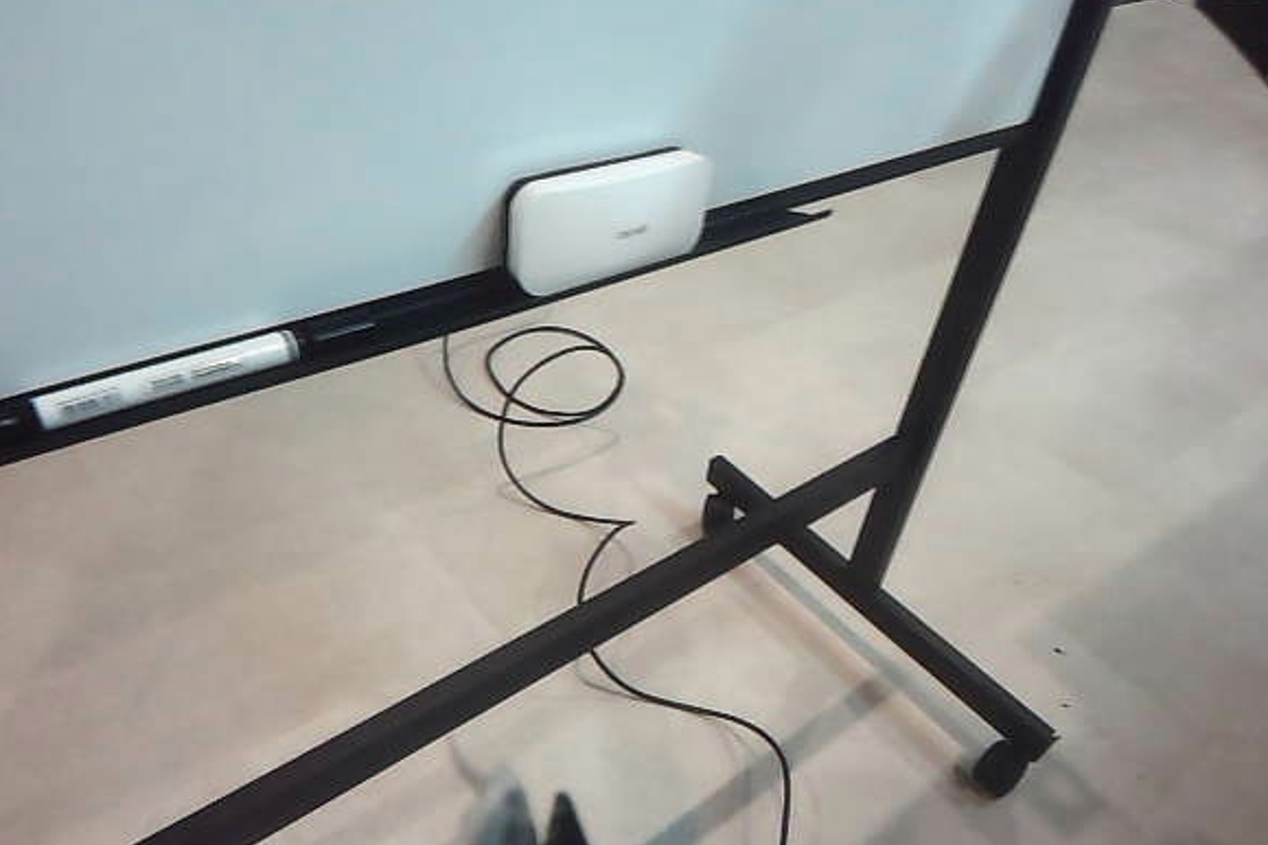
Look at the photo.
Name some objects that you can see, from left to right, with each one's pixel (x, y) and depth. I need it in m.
1. white marker: [132, 388]; 0.426 m
2. white router box: [596, 222]; 0.526 m

